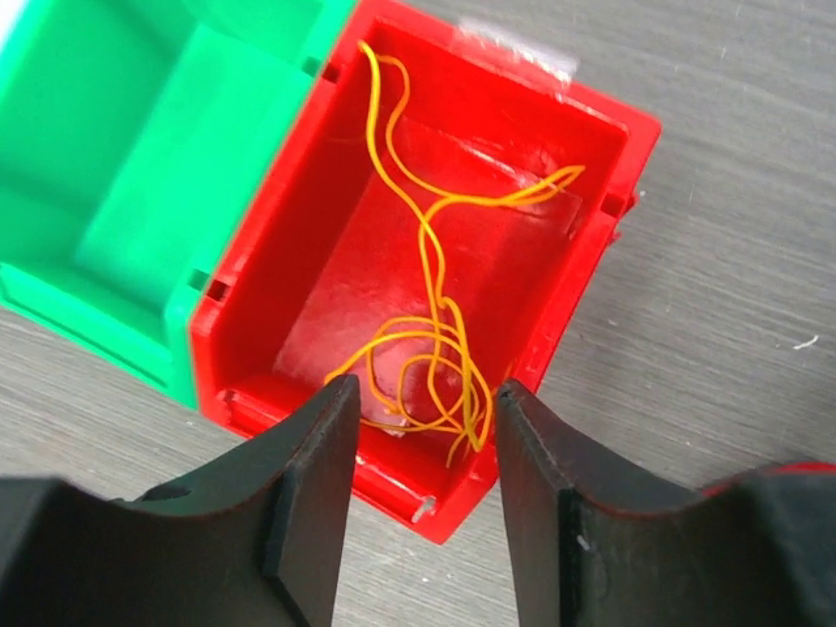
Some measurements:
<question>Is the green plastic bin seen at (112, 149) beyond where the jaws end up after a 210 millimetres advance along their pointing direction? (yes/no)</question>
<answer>No</answer>
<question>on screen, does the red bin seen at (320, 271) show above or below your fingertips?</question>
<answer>Above</answer>
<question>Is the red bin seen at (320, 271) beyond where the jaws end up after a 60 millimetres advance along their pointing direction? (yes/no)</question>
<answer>Yes</answer>
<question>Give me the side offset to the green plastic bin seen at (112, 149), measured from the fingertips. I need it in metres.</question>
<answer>0.156 to the left</answer>
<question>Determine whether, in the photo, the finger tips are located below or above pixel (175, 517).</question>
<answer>Above</answer>
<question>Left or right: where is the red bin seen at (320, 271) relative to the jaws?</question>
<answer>left</answer>
